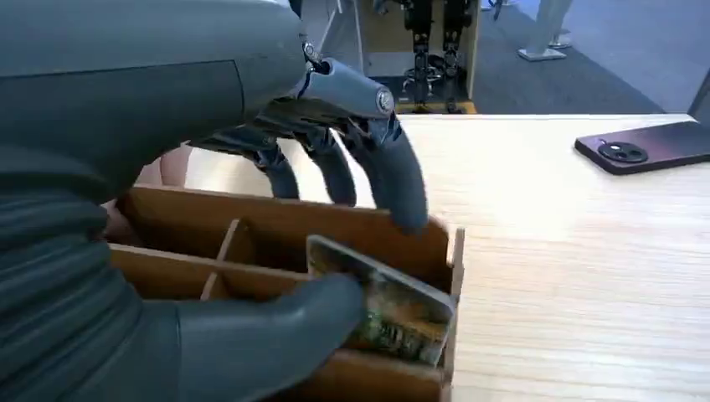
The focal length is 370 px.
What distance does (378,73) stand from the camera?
2.728m

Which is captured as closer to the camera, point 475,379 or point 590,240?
point 475,379

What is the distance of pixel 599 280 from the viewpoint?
278mm

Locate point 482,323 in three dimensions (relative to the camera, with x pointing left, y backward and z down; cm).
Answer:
(-9.2, -25.7, 8.4)

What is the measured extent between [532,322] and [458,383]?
7.4cm

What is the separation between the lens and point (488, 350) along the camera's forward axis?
0.239m

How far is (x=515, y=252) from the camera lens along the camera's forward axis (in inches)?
12.27

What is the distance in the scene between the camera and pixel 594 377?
8.63 inches

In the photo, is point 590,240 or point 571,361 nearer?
point 571,361

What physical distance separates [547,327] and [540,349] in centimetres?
2.0

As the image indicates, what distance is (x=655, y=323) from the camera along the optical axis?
0.245 metres

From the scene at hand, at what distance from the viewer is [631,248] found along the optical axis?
0.995 feet

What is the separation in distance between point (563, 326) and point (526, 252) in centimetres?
7.4

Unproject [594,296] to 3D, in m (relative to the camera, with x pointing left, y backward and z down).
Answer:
(-0.178, -0.267, 0.068)

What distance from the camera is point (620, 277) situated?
0.917 feet

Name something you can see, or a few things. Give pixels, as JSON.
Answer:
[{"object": "card", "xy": [393, 310]}]

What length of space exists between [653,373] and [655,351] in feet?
0.057
